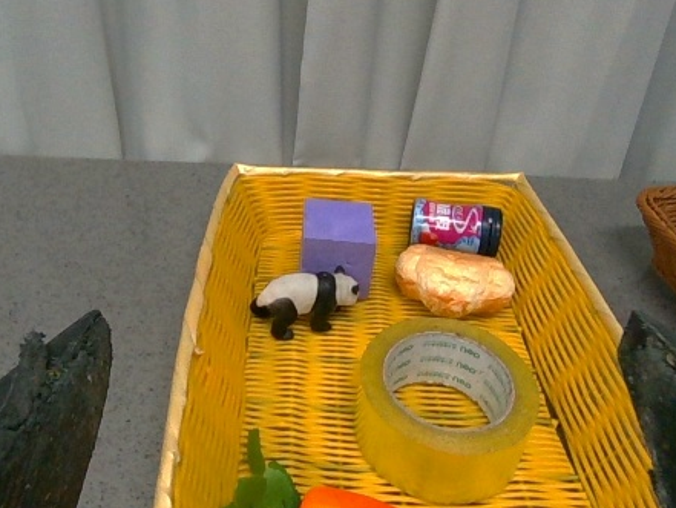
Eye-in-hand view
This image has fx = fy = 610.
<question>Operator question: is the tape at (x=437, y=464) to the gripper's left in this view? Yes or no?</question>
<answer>No.</answer>
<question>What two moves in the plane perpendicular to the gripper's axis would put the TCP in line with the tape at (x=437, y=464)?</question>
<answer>Right 0.067 meters, then down 0.229 meters.</answer>
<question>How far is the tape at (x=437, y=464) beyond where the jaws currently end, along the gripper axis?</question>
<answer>0.153 meters.</answer>
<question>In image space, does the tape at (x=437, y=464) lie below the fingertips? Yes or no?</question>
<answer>Yes.</answer>
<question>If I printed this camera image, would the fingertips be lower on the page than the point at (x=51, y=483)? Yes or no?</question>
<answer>No.</answer>
